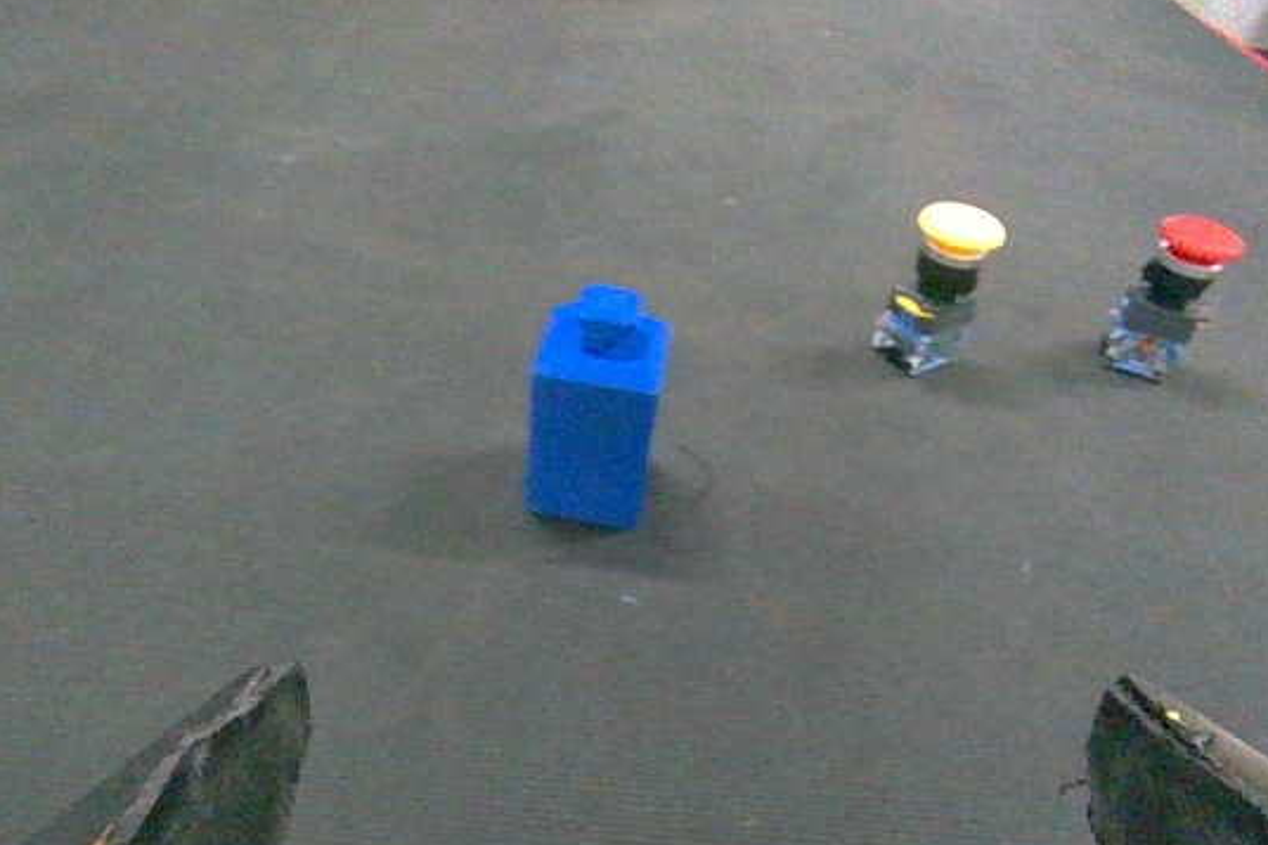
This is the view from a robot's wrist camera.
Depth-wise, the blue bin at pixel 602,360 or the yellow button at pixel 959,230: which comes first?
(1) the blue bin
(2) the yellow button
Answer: (1)
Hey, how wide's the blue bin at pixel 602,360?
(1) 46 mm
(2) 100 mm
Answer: (1)
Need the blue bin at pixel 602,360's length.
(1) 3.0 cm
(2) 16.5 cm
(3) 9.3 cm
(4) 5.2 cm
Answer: (3)
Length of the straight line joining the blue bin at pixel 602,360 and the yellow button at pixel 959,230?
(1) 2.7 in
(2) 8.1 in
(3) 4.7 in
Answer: (2)
